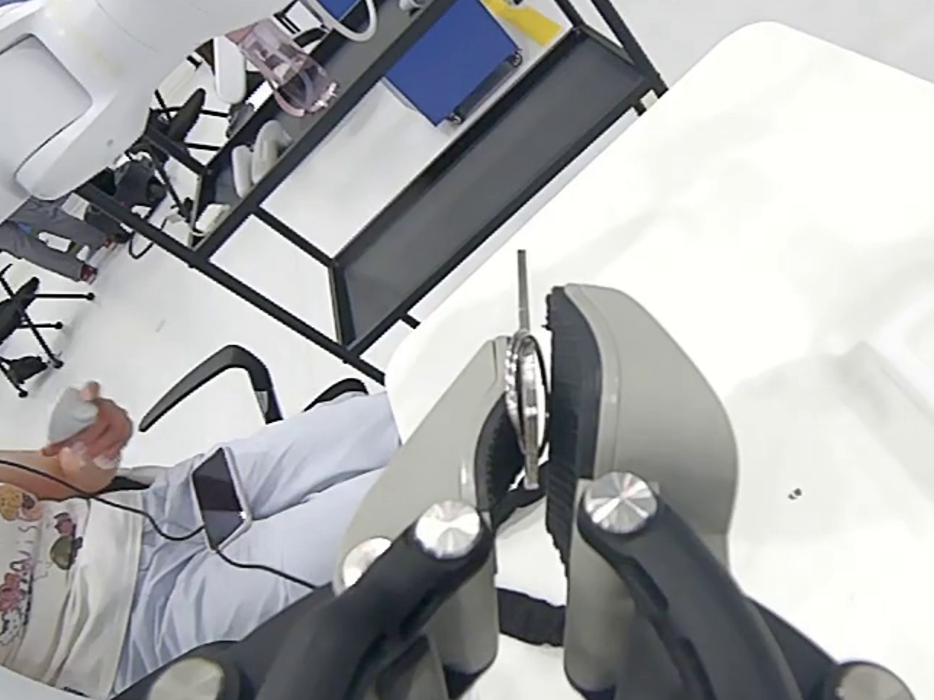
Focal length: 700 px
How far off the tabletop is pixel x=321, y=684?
415 mm

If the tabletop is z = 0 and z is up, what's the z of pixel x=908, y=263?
0 mm

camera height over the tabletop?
464 mm

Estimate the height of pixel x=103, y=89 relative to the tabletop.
414 mm

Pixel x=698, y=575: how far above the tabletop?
390 mm

